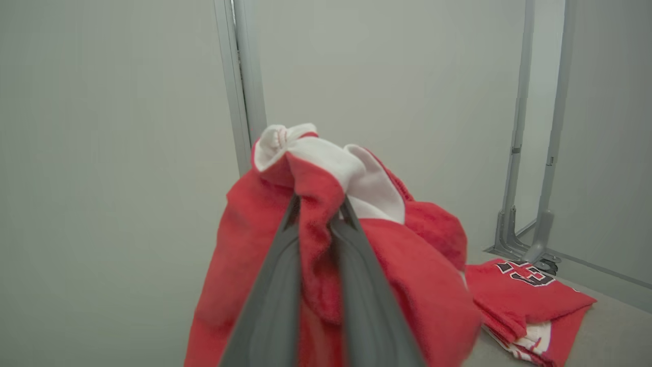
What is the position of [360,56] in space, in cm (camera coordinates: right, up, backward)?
(8.4, 28.9, -59.0)

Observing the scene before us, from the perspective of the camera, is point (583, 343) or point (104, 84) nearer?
point (583, 343)

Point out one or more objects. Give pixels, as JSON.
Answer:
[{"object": "garment", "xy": [423, 291]}]

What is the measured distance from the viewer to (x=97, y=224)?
0.406 meters

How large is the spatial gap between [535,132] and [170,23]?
1.184 metres

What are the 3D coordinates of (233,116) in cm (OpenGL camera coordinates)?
(-17.9, 11.9, -48.3)

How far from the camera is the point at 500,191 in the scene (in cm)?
99.9

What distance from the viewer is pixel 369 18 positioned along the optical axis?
0.579m

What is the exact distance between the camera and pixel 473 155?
2.826ft

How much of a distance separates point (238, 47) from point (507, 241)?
3.911 ft

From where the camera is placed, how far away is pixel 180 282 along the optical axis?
490 mm

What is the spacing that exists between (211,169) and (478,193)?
91.2 cm

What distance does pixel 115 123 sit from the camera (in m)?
0.395

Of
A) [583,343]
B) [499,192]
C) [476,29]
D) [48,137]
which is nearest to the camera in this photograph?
[583,343]

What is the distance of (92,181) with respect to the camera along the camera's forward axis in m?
0.393

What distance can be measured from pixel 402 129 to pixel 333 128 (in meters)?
0.221

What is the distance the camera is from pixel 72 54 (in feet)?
1.173

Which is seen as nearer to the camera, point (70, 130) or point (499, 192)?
point (70, 130)
